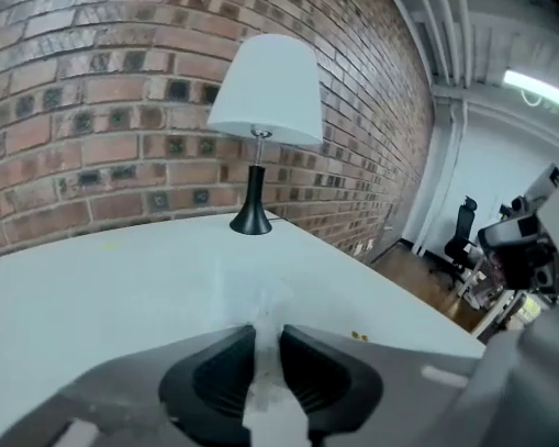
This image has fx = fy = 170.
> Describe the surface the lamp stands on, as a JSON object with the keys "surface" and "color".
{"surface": "tabletop", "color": "white"}
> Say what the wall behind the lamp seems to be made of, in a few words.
Brick and mortar
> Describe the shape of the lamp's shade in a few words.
A tapered cylinder, wider at the bottom
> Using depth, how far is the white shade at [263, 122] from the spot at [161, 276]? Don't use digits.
Twenty-five centimetres.
